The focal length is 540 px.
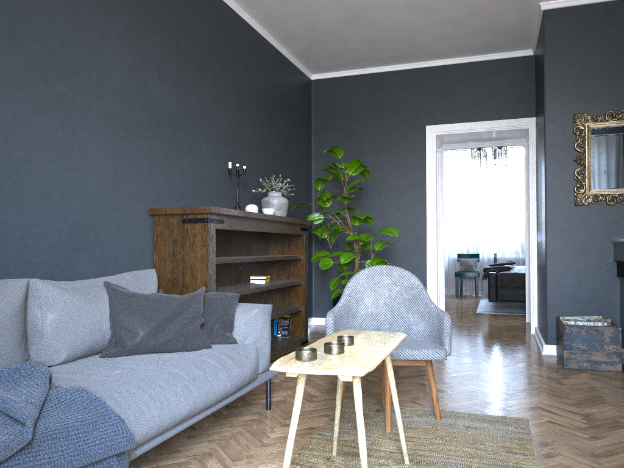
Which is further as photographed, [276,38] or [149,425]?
[276,38]

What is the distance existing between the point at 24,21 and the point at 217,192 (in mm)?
1966

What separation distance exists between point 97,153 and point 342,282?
2.72 meters

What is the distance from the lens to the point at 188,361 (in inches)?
95.1

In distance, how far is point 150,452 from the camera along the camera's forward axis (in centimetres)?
242

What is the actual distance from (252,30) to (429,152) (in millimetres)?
2341

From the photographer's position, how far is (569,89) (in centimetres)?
457

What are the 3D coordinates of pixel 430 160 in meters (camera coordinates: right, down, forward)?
(1.32, -0.92, 6.03)

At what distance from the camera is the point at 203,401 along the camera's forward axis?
7.28 ft

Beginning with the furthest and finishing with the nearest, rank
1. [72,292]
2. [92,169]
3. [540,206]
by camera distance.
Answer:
[540,206] > [92,169] > [72,292]

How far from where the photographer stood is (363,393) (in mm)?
3383

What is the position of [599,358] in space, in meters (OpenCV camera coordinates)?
(2.10, 0.84, 3.95)

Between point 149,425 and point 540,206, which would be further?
point 540,206

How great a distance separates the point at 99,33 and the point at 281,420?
7.78 feet

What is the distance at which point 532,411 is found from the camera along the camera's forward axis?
2.99m

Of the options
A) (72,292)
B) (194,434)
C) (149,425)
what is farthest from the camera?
(194,434)

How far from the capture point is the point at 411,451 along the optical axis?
240 cm

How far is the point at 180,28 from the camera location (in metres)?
3.82

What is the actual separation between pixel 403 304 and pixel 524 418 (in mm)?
864

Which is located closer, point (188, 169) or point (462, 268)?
point (188, 169)

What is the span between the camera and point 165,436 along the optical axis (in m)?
2.01

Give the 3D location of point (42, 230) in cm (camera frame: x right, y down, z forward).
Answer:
(-132, -6, 266)

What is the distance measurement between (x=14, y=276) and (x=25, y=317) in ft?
1.12
